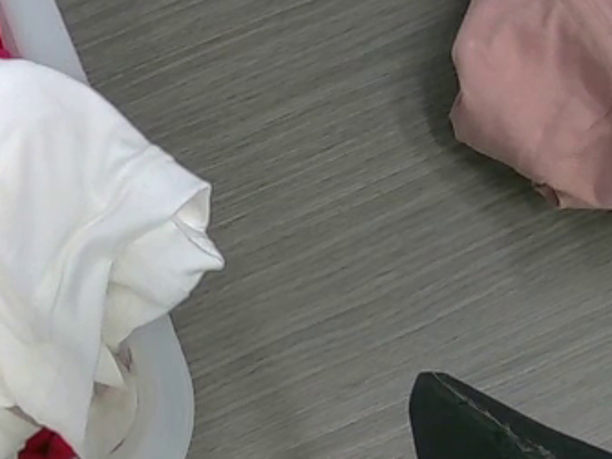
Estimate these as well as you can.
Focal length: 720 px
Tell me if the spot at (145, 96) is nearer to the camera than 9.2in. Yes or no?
No.
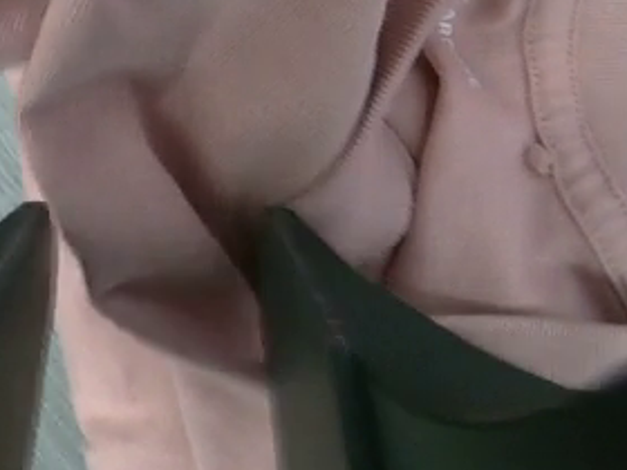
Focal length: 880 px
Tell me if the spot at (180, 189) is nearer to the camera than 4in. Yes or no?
No.
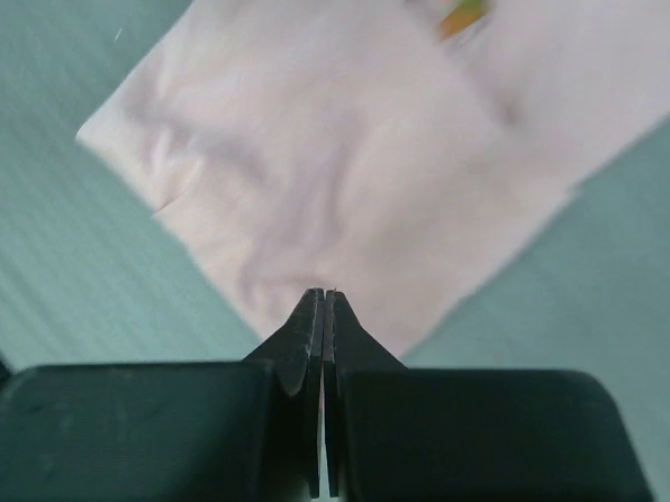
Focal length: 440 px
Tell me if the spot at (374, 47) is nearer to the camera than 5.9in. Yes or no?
No.
